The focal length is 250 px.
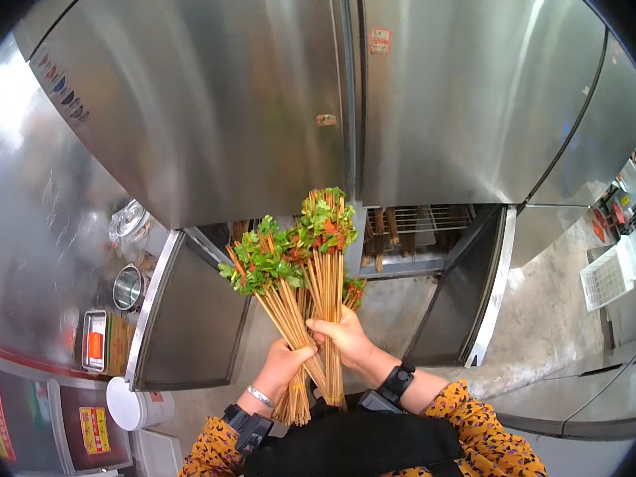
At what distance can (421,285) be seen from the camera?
1.412 m

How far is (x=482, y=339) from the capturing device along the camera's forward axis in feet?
1.508

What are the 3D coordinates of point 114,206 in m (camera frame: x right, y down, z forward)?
(-1.581, -0.281, 1.403)

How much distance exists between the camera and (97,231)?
50.89 inches

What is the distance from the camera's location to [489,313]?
19.19 inches

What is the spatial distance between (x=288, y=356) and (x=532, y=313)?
1.760 m

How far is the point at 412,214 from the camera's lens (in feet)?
3.720

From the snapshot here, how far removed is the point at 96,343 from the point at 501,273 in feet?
6.487

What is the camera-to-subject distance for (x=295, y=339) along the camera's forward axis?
38.6 centimetres

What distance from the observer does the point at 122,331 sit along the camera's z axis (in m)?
1.127

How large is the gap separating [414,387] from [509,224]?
61.5cm

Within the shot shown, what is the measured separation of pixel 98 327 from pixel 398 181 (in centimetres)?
191.1

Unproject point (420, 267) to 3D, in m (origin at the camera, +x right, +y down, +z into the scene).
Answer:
(0.570, 0.153, 1.277)

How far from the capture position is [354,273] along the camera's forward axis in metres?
1.124

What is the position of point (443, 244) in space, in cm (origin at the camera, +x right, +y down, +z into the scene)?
(70.7, 2.6, 125.4)

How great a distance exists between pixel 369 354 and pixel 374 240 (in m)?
0.988

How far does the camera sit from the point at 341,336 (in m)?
0.358

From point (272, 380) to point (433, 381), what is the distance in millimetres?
250
